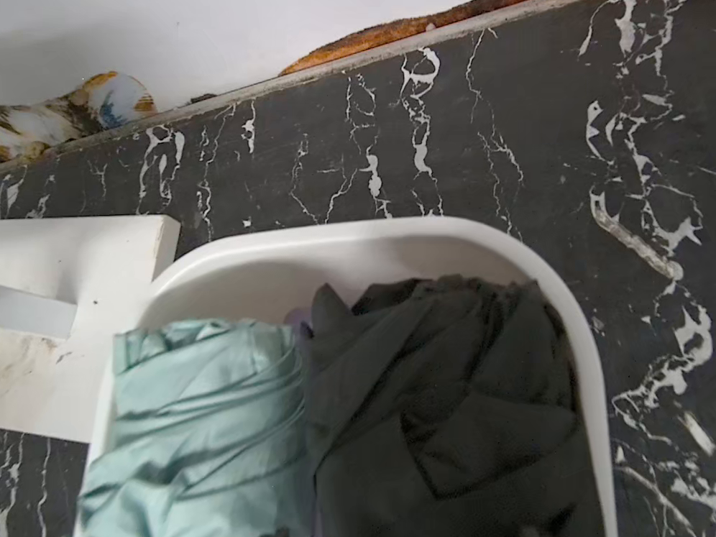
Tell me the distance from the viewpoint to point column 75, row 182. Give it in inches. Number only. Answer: 17.1
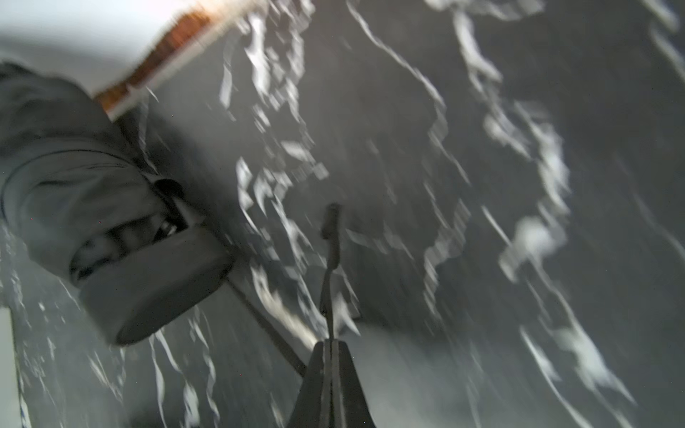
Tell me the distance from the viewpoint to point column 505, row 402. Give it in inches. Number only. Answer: 3.6
